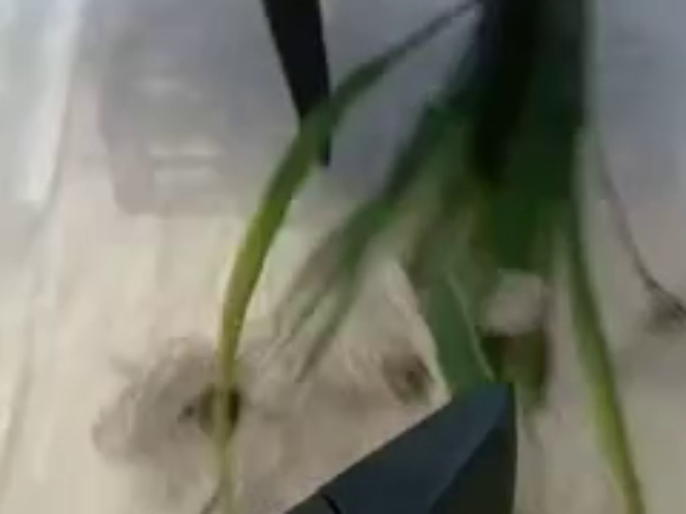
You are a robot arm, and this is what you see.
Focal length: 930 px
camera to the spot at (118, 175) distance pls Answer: 23.1 centimetres.
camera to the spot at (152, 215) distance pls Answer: 22.6 centimetres.
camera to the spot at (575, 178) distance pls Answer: 23.0 centimetres.
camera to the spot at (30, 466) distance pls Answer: 19.8 centimetres.
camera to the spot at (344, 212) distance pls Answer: 22.5 centimetres.
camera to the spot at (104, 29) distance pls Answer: 25.2 centimetres.
